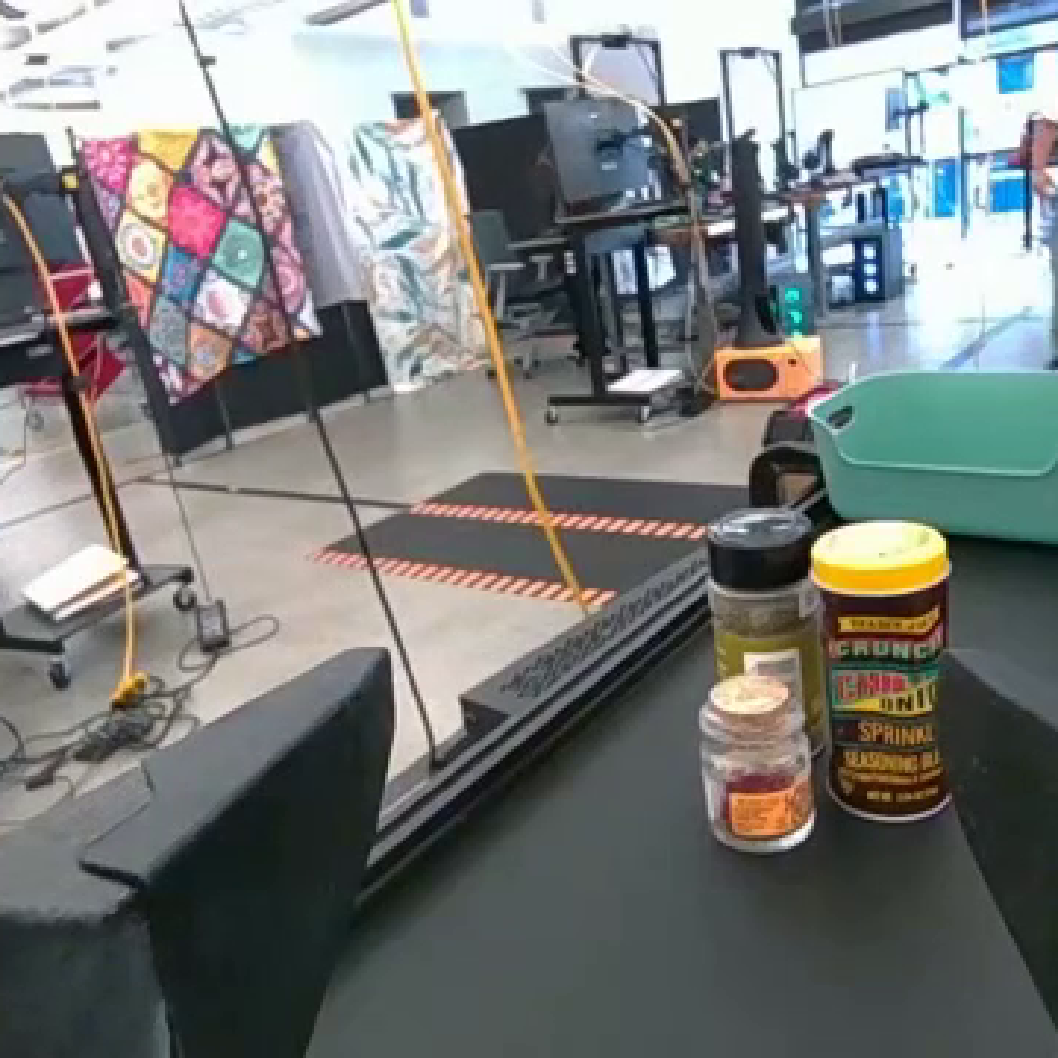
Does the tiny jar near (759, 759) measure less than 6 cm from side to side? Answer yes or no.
Yes
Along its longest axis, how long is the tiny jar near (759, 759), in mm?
About 67 mm
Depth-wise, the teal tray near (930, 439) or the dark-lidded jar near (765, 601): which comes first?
The dark-lidded jar
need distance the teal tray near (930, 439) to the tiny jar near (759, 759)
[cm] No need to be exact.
About 46 cm
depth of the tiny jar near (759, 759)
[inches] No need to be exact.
About 14 in
